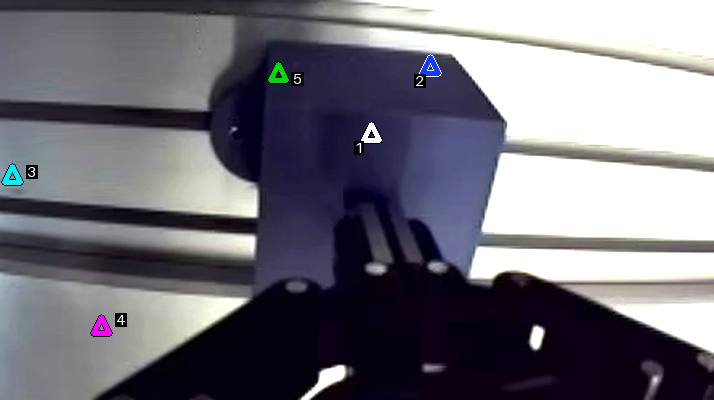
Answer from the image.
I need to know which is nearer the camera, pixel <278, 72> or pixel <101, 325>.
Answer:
Pixel <278, 72>.
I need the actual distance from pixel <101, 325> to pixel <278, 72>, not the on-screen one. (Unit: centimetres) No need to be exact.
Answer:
Approximately 17 cm.
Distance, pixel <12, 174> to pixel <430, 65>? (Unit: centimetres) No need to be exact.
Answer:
Approximately 19 cm.
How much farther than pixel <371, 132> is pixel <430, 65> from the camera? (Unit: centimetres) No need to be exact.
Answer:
Approximately 4 cm.
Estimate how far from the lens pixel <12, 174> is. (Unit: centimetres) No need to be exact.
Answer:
Approximately 25 cm.
